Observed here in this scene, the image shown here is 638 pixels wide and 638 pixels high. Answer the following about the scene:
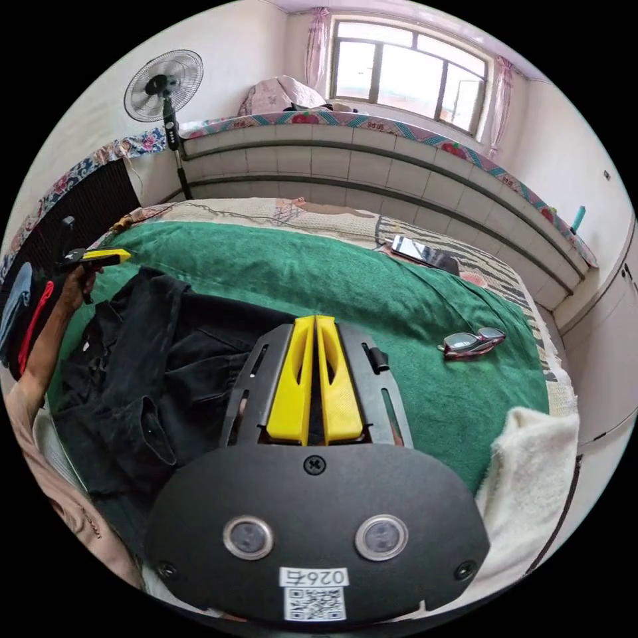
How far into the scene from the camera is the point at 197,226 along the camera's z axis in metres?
0.464

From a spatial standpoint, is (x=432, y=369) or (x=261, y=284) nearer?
(x=432, y=369)

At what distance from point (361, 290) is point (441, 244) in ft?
1.294

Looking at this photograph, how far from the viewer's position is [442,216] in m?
1.003

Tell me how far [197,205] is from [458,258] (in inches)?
40.56

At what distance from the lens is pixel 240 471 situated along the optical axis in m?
0.041

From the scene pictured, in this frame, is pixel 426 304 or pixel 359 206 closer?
pixel 426 304

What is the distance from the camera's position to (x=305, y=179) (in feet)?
3.457

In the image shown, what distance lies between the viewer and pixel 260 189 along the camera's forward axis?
1.171 metres

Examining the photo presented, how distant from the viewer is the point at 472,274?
43.4 cm

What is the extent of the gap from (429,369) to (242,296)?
0.367m

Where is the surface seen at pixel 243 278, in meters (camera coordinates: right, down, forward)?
(-0.159, -0.091, 0.363)

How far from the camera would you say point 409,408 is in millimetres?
240

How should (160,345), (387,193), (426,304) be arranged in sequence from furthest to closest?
(387,193) → (426,304) → (160,345)

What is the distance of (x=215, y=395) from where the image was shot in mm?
210

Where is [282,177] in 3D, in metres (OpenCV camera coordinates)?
(-0.264, -1.020, 1.071)

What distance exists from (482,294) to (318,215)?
52.2 cm

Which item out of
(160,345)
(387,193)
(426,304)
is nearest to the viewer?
(160,345)

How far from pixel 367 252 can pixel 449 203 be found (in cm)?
109.8

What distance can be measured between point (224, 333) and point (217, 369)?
6.8cm

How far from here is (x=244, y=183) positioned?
1140 mm

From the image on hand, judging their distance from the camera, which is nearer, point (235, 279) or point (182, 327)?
point (182, 327)

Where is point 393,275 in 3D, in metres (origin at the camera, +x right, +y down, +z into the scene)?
(0.154, -0.100, 0.370)
